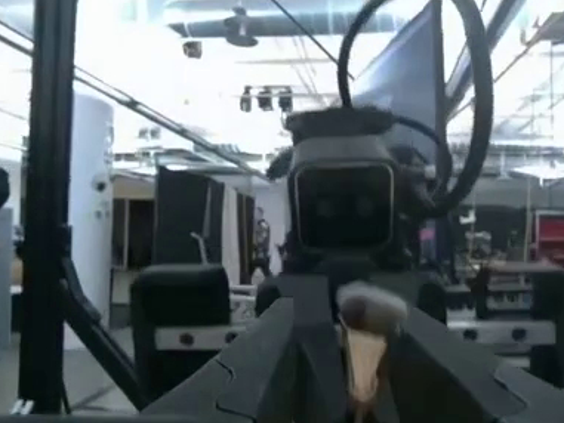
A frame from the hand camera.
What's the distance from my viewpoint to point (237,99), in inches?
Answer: 186.8 in
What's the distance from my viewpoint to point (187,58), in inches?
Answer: 168.2 in
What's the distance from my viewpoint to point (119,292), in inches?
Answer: 182.8 in
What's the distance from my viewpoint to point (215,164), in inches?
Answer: 195.6 in
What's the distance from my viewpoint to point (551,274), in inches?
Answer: 7.6 in
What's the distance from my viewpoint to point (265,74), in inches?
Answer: 180.6 in
